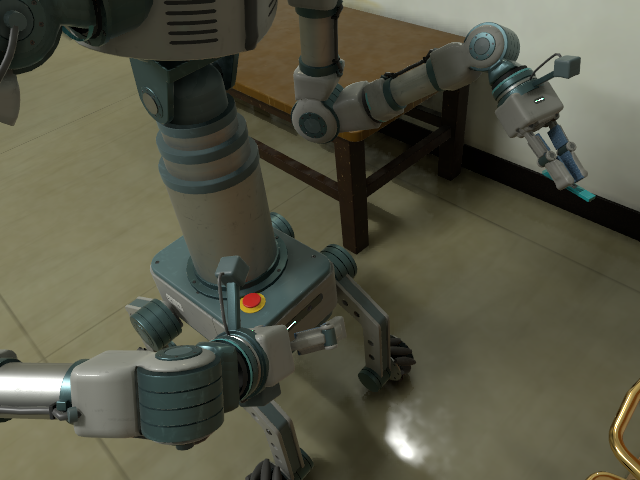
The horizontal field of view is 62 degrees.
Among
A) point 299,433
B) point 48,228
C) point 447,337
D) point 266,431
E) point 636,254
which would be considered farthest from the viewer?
point 48,228

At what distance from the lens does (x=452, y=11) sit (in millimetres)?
1564

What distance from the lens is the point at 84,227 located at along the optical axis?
1801 millimetres

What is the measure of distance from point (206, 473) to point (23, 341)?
2.272 feet

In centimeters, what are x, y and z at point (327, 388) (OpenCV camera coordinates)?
(1.8, 35.3, 125.4)

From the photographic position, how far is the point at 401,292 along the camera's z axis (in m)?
1.452

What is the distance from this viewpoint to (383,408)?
3.943ft

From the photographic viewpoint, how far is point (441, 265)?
1513 millimetres

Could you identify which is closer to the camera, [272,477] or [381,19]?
[272,477]

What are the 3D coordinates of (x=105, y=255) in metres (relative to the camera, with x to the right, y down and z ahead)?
(-0.684, 0.049, 1.684)

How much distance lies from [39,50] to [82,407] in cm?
32.1

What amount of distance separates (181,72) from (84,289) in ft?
3.611

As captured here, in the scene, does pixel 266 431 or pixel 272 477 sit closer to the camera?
pixel 266 431

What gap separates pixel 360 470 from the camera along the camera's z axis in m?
1.103

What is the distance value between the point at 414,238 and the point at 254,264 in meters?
0.782

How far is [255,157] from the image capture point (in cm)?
84.3

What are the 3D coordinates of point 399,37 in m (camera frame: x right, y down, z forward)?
(0.242, -0.616, 1.604)

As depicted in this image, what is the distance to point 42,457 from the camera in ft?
3.912

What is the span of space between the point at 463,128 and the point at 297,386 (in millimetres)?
974

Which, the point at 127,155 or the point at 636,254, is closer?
the point at 636,254

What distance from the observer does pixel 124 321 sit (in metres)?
1.470

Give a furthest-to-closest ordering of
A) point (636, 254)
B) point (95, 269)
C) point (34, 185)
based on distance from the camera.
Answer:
point (34, 185), point (95, 269), point (636, 254)

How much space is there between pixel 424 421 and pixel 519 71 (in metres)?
0.770
